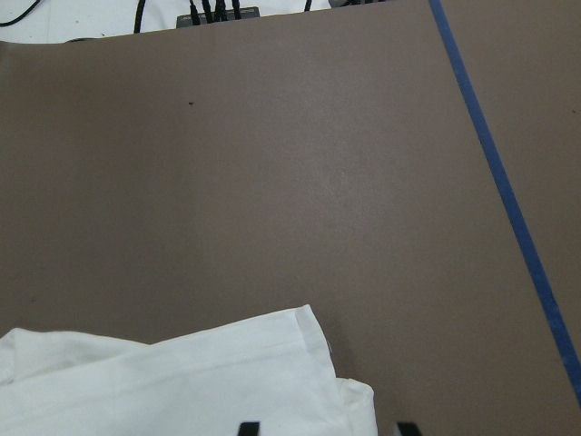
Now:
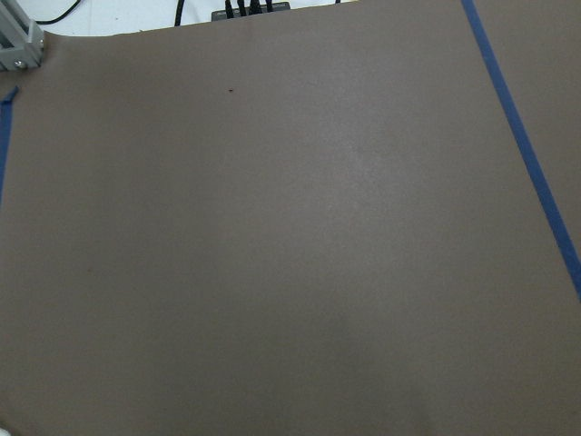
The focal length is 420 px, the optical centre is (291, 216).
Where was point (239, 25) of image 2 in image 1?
[205, 33]
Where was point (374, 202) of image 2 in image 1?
[340, 224]
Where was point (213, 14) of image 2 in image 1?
[179, 18]
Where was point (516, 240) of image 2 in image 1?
[487, 264]
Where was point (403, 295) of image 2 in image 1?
[369, 324]
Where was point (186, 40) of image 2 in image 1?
[147, 48]
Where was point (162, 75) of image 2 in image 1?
[117, 87]
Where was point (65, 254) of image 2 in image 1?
[8, 283]
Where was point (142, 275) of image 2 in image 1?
[92, 305]
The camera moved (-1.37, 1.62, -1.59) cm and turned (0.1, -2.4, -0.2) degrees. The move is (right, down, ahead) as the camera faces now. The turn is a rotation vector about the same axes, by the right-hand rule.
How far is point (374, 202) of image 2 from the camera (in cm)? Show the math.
In image 1: (340, 224)
Lens distortion: small
Without the rotation = (340, 224) rotated by (-0.1, 2.4, 0.2) degrees = (358, 225)
Parallax in y = 225 − 202 = 23 px
Pixels from centre = 225 − 216 = 9 px
Depth = (focal length × move down − pixels from centre × move ahead) ÷ parallax = (420 × 1.62 − 9 × (-1.59)) ÷ 23 = (680.4 − (-14.31)) ÷ 23 = 694.71 ÷ 23 = 30.2 cm
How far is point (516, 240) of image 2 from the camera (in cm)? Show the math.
In image 1: (487, 264)
Lens distortion: small
Without the rotation = (487, 264) rotated by (-0.1, 2.4, 0.2) degrees = (509, 266)
Parallax in y = 266 − 240 = 26 px
Pixels from centre = 266 − 216 = 50 px
Depth = (focal length × move down − pixels from centre × move ahead) ÷ parallax = (420 × 1.62 − 50 × (-1.59)) ÷ 26 = (680.4 − (-79.5)) ÷ 26 = 759.9 ÷ 26 = 29.2 cm
